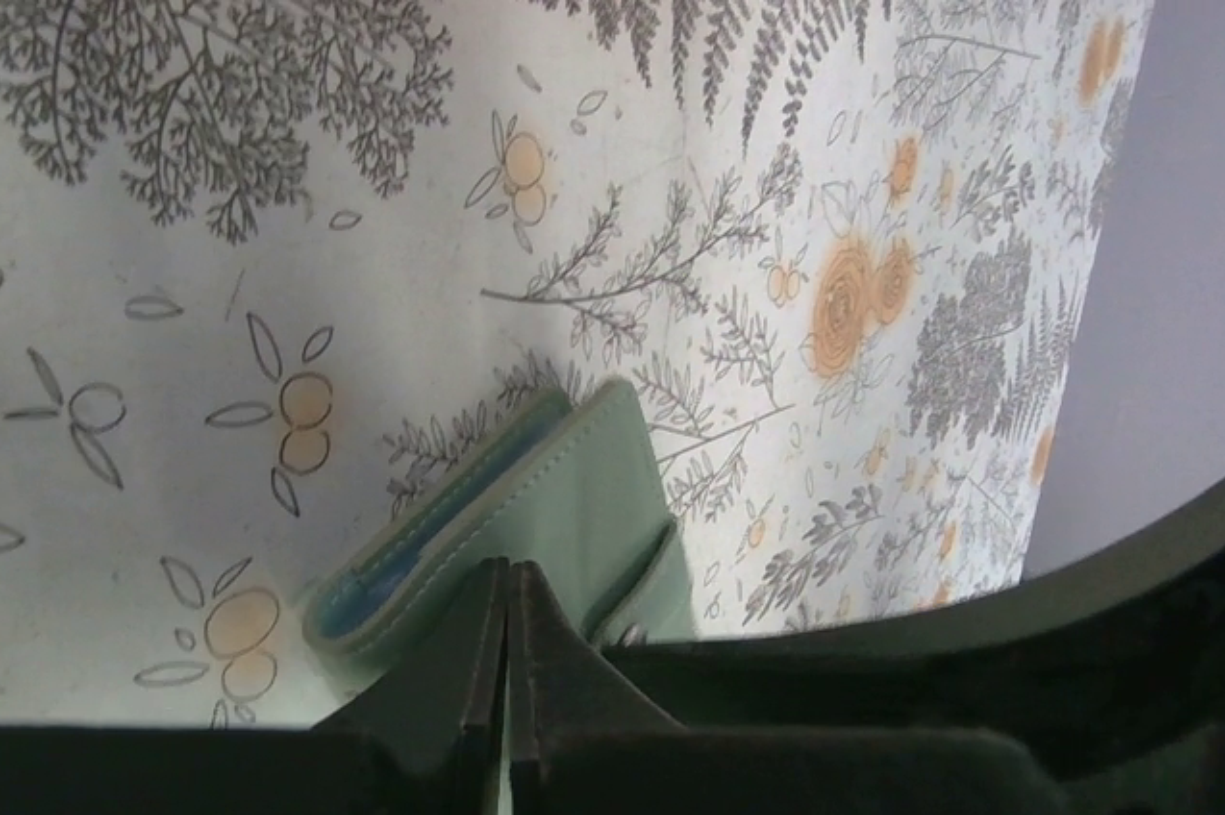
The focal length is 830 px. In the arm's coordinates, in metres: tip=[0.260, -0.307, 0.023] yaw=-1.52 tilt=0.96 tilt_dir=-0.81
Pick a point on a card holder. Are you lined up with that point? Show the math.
Card holder: pixel (549, 500)
Spot straight below the gripper: (445, 548)
Error right in the picture ≈ 0.017 m
Error up in the picture ≈ 0.008 m
Picture right, in the arm's axes = (cos(yaw), sin(yaw)) = (cos(-1.52), sin(-1.52)) = (0.051, -0.999)
Picture up, in the arm's axes = (-sin(yaw), cos(yaw)) = (0.999, 0.051)
Move = error right × picture right + error up × picture up = 0.017 × (0.051, -0.999) + 0.008 × (0.999, 0.051) = (0.009, -0.017) m
Target = tip + move = (0.260, -0.307) + (0.009, -0.017) = (0.269, -0.324) m
Distance to move = √(0.009² + (-0.017)²) = 0.019 m
Lined up (within 0.02 m)? 0.019 < 0.02, so yes
